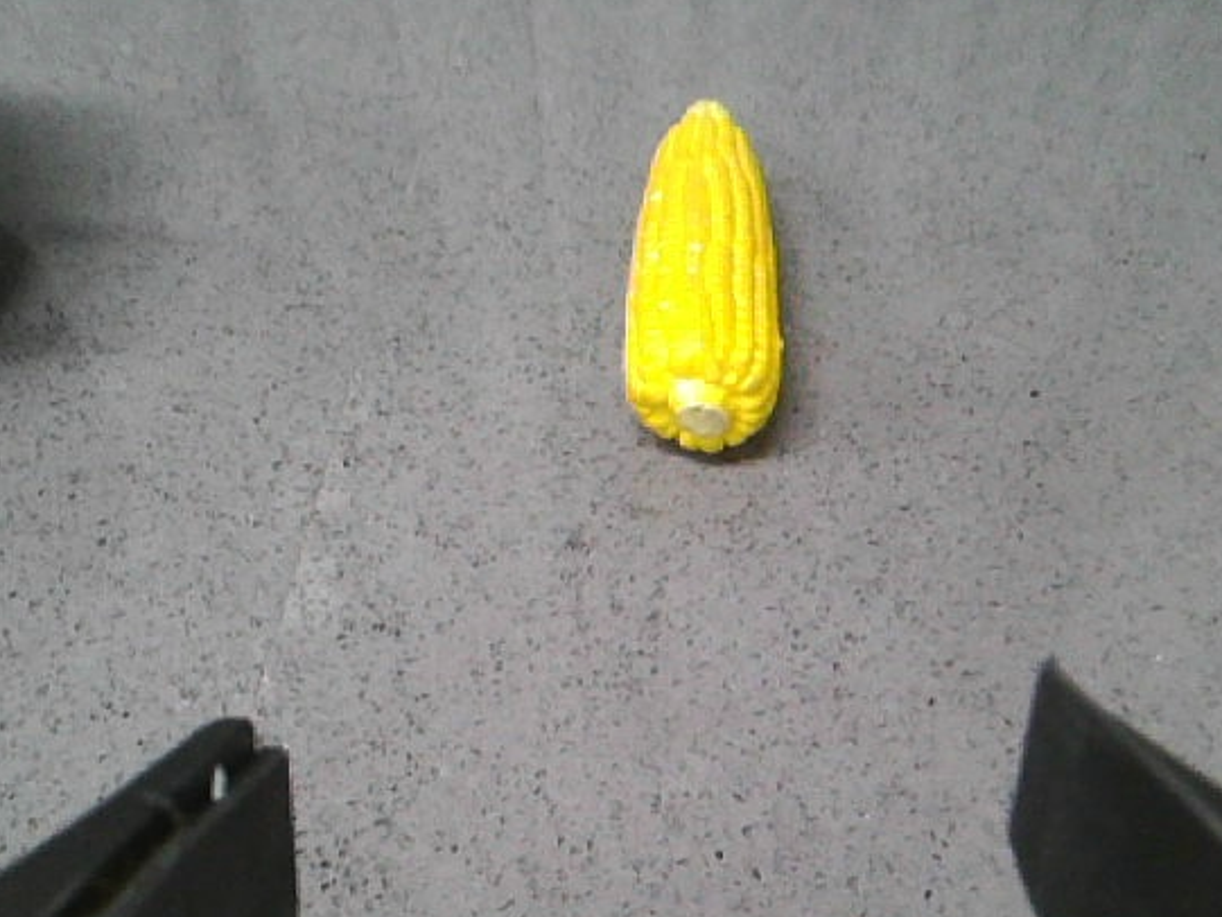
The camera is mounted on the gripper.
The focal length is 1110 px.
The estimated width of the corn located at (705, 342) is 4.9 centimeters.
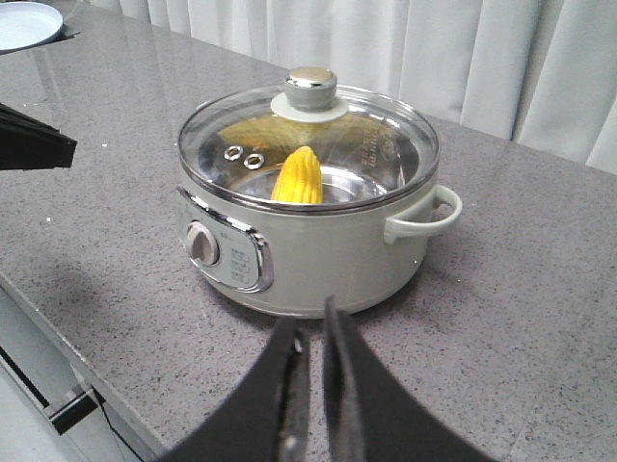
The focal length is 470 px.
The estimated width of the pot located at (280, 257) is 23.5 centimeters.
